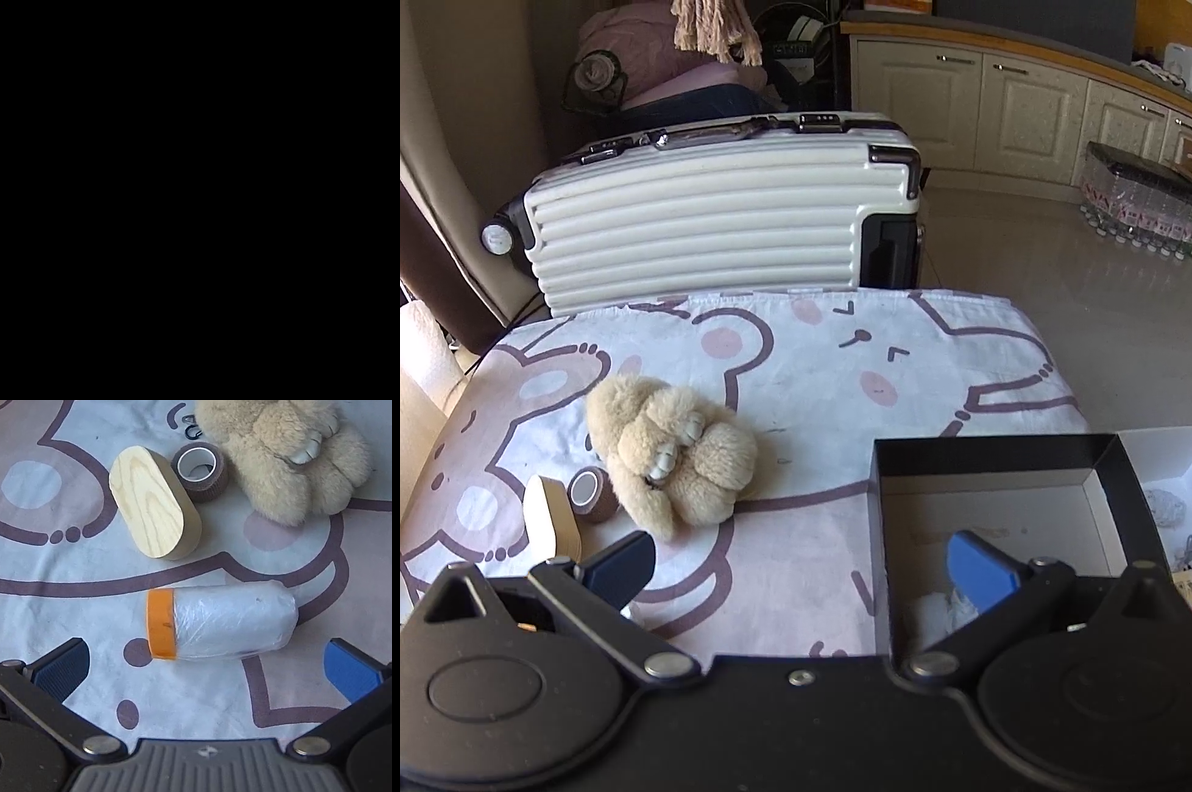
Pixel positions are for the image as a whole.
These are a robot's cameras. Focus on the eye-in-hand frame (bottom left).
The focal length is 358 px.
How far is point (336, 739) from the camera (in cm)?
6.2
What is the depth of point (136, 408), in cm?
31.3
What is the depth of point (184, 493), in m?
0.247
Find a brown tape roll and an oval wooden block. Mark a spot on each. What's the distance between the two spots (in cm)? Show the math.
Brown tape roll: at (200, 470), depth ≈ 26.2 cm
Oval wooden block: at (152, 508), depth ≈ 23.9 cm
Gap in the image plane ≈ 4.6 cm
Depth gap = 26.2 − 23.9 = 2.3 cm
Total distance = √(gap in the image plane² + depth gap²) = √(4.6² + 2.3²) = 5.1 cm
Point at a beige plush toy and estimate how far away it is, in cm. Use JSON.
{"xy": [284, 443], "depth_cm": 23.1}
